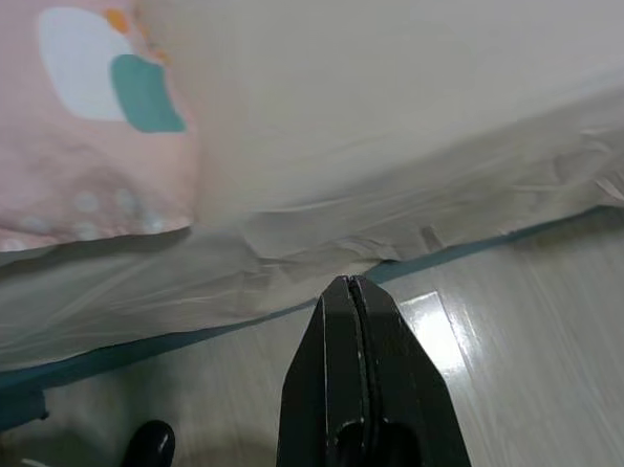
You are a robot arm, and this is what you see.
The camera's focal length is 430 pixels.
What's the as-the-crow-flies distance from the surface at x=271, y=158 to the surface at x=470, y=287? Answer in inches. Answer in JSON. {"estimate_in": 21}
What is the depth value of the surface at x=555, y=437? Answer in inches. Answer in JSON. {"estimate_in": 26}
If you measured straight from the surface at x=501, y=131 to the surface at x=163, y=264 with a ruler, what would you get? Answer in inches. Answer in JSON. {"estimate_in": 11}
